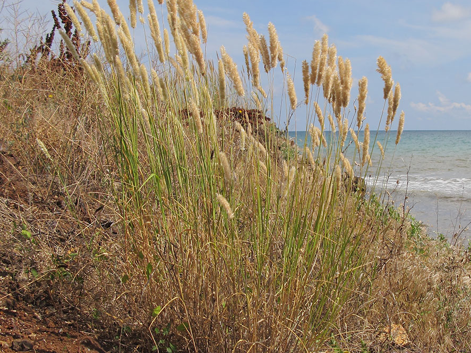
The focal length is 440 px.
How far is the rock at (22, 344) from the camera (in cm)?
200.4
